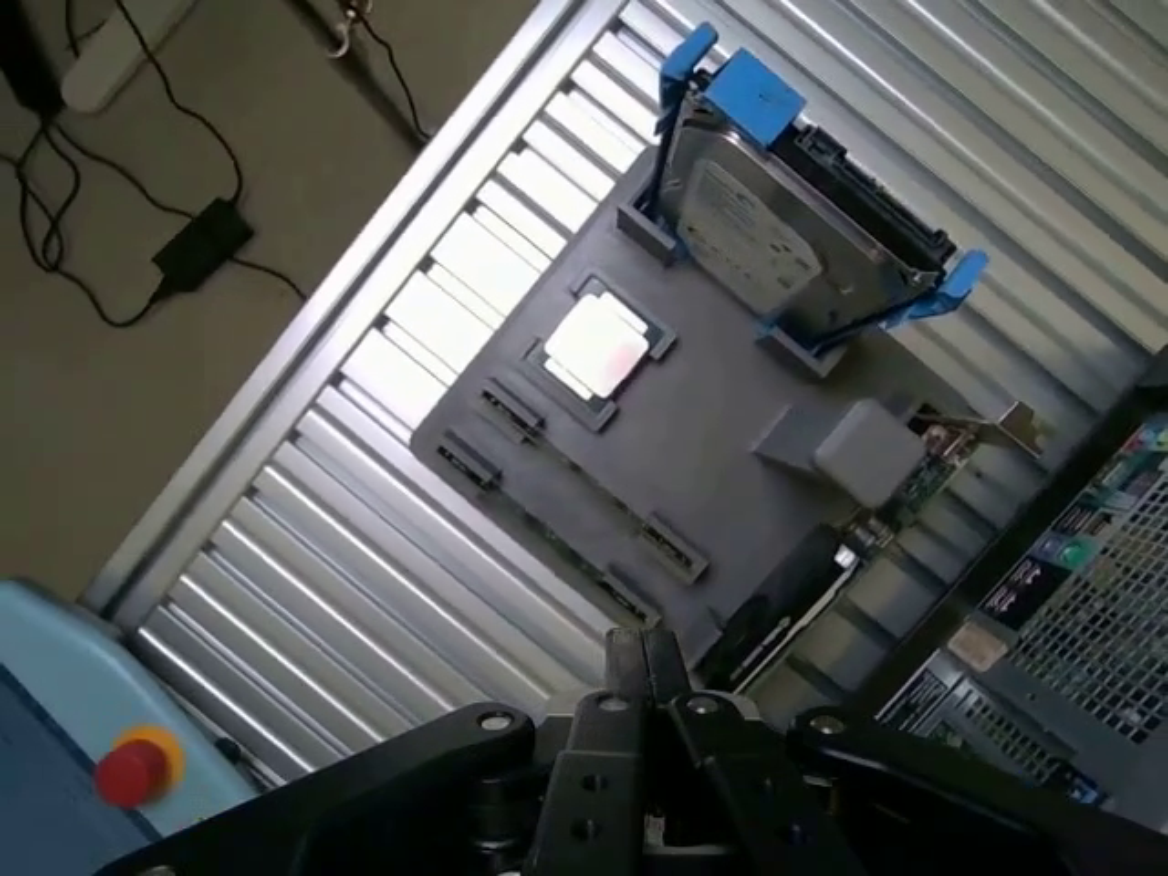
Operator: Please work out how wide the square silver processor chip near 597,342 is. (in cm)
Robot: 4.2 centimetres
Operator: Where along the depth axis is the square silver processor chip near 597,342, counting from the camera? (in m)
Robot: 0.361 metres
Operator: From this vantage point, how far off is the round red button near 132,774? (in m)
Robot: 0.342 metres
